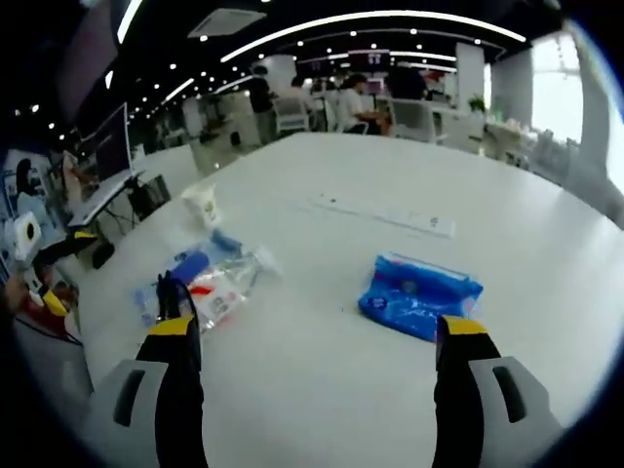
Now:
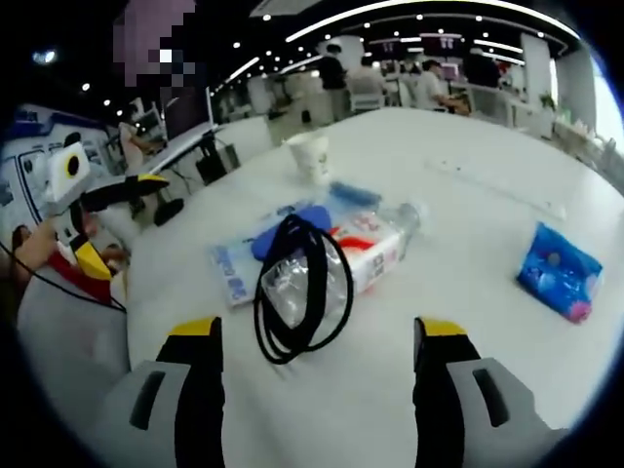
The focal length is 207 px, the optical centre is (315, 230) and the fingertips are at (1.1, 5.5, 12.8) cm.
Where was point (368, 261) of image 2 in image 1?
[209, 303]
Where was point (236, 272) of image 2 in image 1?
[147, 309]
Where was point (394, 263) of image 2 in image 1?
[236, 302]
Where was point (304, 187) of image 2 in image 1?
[199, 232]
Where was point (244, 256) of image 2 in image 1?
[152, 297]
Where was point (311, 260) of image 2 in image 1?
[171, 304]
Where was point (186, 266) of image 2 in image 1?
[117, 306]
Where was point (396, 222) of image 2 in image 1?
[232, 271]
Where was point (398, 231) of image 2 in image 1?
[233, 278]
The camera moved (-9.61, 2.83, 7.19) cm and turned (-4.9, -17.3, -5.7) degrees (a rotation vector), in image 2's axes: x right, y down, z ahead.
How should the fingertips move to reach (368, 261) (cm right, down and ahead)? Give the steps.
In image 1: (209, 303)
Lens distortion: too large to triangulate
Depth by eye: about 14.9 cm
Right of the camera = (x - centre x) * depth / focal length = (368 - 315) * 14.9 / 207 = 3.8 cm
Down from the camera = (y - centre y) * depth / focal length = (261 - 230) * 14.9 / 207 = 2.2 cm
Offset = (right, down, depth) - fingertips = (3.8, 2.2, 14.9) - (1.1, 5.5, 12.8) = (2.7, -3.3, 2.1) cm
Would the fingertips close on that exact spot? no
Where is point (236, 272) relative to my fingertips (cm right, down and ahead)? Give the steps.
In image 1: (147, 309)
Lens distortion: too large to triangulate
Depth by eye: about 21.1 cm
Right of the camera: about -8.6 cm
Down from the camera: about 4.6 cm
Offset = (right, down, depth) - fingertips = (-8.6, 4.6, 21.1) - (1.1, 5.5, 12.8) = (-9.7, -0.9, 8.3) cm
Would the fingertips close on that exact spot? no
